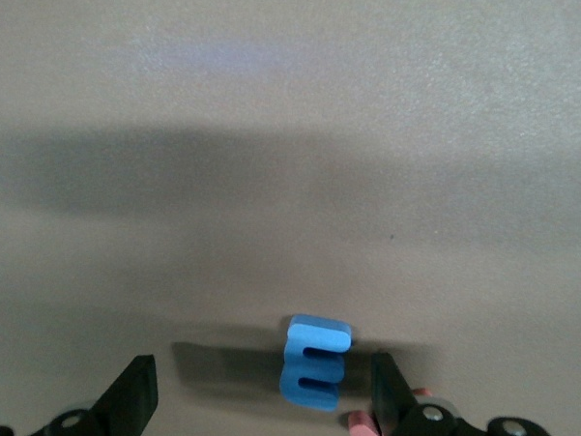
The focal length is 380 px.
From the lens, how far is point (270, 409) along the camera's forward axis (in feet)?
0.52

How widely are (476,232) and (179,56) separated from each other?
4.74 inches

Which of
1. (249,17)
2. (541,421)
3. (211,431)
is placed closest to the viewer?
(249,17)

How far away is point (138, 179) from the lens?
0.14 m

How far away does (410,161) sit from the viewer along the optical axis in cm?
12.9

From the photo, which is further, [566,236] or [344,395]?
[344,395]

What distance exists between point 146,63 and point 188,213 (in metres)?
0.06

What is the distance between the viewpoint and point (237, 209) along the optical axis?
0.14m

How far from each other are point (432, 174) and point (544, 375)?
90 millimetres

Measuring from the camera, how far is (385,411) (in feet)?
0.41

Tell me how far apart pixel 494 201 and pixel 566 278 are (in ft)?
0.13

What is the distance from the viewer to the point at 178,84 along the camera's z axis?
0.432ft

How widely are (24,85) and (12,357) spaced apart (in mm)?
121

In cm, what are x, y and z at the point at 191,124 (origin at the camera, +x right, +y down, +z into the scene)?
(-3.5, -3.4, 13.4)

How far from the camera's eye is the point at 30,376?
170mm

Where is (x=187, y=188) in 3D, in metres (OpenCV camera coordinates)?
(-0.039, -0.011, 0.140)

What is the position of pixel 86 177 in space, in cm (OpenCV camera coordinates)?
(-7.9, -1.6, 14.4)

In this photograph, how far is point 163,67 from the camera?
5.16 inches

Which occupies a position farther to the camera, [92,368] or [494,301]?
[92,368]

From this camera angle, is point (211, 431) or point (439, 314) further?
point (211, 431)

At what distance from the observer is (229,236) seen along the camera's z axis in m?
0.14

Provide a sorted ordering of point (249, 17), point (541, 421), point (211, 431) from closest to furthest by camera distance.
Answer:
point (249, 17), point (541, 421), point (211, 431)

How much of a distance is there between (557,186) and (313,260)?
0.09 meters
